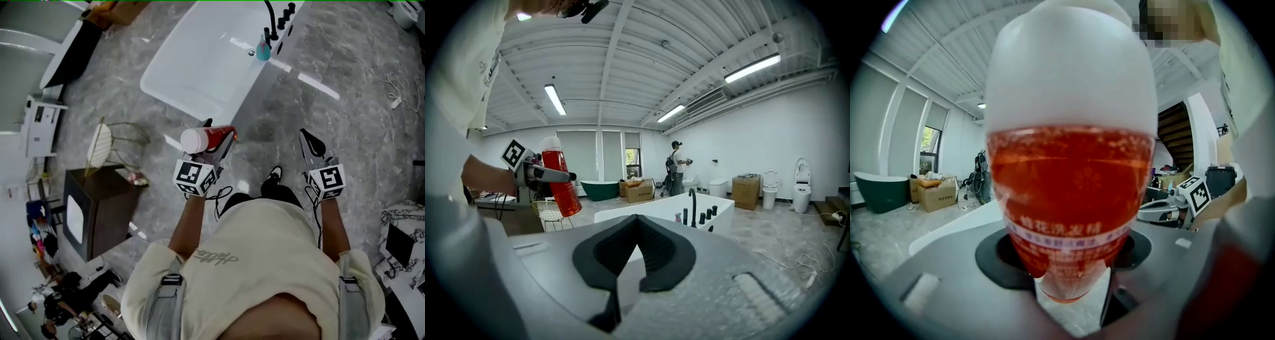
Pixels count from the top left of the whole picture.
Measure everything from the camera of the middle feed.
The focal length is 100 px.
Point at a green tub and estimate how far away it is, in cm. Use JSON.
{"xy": [599, 189], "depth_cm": 278.1}
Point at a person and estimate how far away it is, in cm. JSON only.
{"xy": [679, 167], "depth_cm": 236.0}
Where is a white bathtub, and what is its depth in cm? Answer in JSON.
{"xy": [654, 211], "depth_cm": 112.6}
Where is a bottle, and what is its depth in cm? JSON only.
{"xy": [565, 196], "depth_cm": 19.9}
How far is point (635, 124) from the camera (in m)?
3.609
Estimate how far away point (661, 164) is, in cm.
431.8
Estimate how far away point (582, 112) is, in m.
2.597
